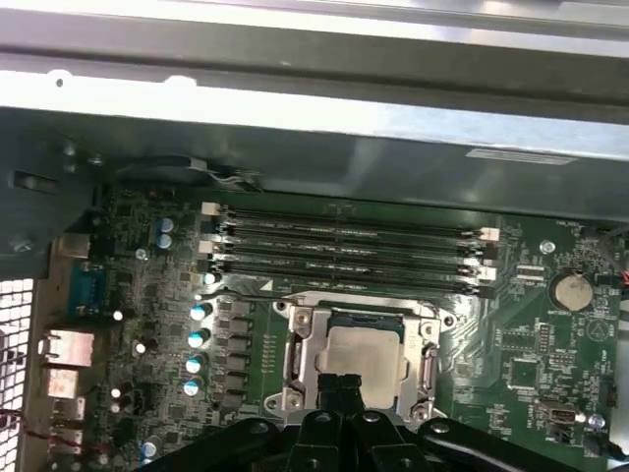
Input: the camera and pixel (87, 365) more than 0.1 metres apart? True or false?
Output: True
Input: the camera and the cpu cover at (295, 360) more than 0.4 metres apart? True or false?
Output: False
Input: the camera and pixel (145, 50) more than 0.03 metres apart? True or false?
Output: True
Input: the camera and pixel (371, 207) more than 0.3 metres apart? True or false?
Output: False
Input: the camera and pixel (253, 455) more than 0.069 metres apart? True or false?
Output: True
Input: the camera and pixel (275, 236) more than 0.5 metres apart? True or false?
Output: False
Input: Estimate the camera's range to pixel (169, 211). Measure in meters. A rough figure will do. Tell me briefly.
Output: About 0.22 metres from the camera.
